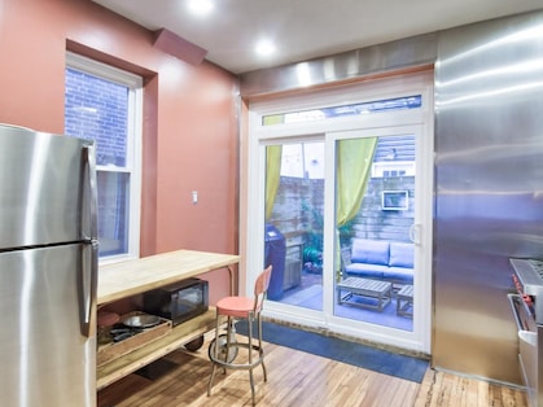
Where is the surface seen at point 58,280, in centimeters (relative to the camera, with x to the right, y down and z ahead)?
(-95, 34, 153)

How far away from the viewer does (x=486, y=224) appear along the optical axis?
2554 millimetres

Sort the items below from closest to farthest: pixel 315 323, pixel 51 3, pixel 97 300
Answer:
pixel 97 300
pixel 51 3
pixel 315 323

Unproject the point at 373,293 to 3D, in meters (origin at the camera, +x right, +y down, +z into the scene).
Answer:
(1.02, 0.89, 3.31)

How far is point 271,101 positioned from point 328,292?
2205 mm

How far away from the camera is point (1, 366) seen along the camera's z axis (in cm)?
137

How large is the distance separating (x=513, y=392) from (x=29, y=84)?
3.93 metres

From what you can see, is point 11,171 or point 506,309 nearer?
point 11,171

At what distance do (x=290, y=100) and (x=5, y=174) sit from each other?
2.84 meters

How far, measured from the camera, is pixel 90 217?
164cm

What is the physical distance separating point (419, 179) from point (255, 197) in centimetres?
180

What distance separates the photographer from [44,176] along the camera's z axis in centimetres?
147

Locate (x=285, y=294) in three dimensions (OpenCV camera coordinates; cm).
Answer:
(17, 106, 390)

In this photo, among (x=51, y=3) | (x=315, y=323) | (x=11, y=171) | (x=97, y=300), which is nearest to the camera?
(x=11, y=171)

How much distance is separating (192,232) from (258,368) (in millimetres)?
1360

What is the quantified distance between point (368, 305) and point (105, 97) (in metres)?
3.10

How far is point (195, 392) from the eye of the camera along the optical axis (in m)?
2.44

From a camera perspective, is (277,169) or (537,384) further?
(277,169)

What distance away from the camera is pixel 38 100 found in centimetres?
211

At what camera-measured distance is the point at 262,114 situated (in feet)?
12.7

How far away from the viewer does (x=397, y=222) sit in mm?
3161

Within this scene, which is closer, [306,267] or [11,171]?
[11,171]

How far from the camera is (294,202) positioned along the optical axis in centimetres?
379
